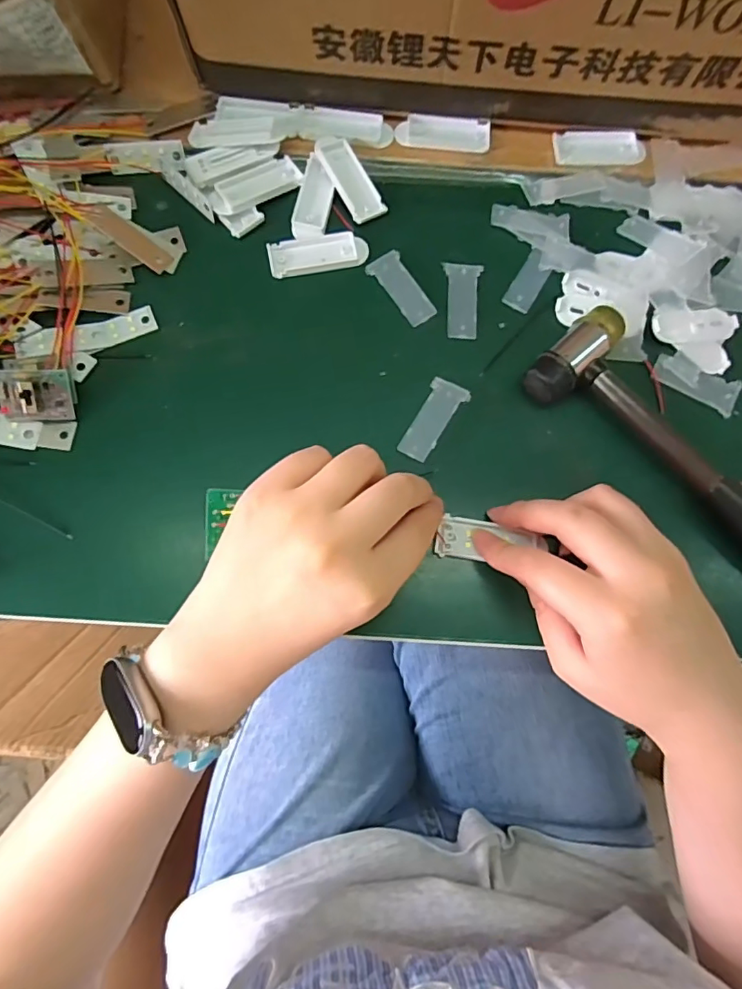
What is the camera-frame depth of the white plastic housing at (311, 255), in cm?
30.4
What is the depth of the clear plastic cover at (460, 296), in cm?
30.0
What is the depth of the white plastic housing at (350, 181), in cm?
30.9
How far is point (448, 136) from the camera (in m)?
0.318
